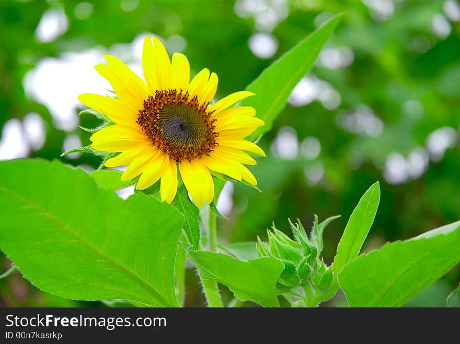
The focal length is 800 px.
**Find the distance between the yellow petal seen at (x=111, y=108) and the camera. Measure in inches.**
The yellow petal seen at (x=111, y=108) sits about 20.5 in away.

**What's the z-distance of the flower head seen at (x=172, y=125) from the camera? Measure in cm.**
The flower head seen at (x=172, y=125) sits about 56.1 cm away.

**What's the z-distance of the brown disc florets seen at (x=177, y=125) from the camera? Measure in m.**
0.566 m from the camera.

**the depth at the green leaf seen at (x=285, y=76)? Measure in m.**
It's about 0.593 m away.

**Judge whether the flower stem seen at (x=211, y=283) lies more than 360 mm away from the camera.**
yes

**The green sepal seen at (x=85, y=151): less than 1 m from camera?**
yes

